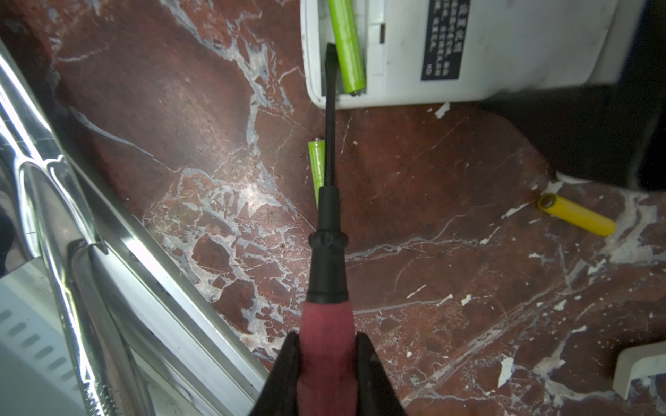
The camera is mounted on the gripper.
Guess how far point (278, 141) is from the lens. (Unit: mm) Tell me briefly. The estimated depth of point (278, 141) from the camera is 129mm.
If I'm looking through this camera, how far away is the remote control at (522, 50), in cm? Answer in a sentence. The distance from the camera to the remote control at (522, 50) is 10.3cm.
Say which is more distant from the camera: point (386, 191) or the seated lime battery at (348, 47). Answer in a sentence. Between point (386, 191) and the seated lime battery at (348, 47), the greater distance from the camera belongs to point (386, 191).
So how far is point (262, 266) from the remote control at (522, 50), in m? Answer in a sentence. The distance separating point (262, 266) and the remote control at (522, 50) is roughly 0.168m.
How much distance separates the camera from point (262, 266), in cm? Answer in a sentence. Seen from the camera, point (262, 266) lies at a depth of 15.0cm.
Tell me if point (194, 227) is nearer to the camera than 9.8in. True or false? True
